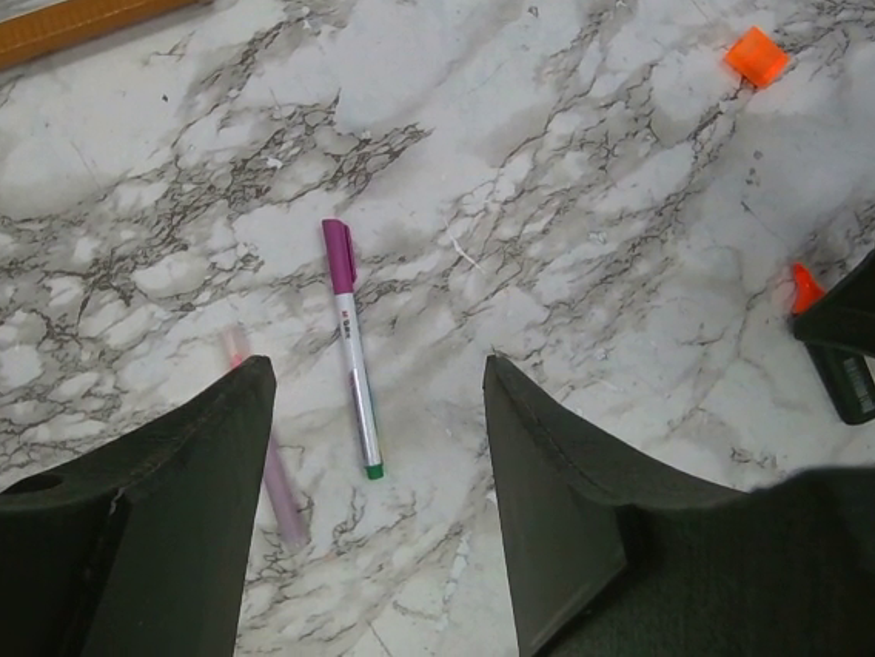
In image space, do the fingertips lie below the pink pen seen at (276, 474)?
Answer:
No.
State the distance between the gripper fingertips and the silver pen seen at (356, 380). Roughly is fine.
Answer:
181 millimeters.
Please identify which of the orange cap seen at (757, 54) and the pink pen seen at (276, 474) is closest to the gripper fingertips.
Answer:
The pink pen.
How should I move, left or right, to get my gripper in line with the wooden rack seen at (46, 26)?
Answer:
Left.
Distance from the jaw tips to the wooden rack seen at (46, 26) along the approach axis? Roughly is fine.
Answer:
228 millimeters.
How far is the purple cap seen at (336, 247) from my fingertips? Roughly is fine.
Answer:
187 millimeters.
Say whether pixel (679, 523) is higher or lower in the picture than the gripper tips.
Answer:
Lower.
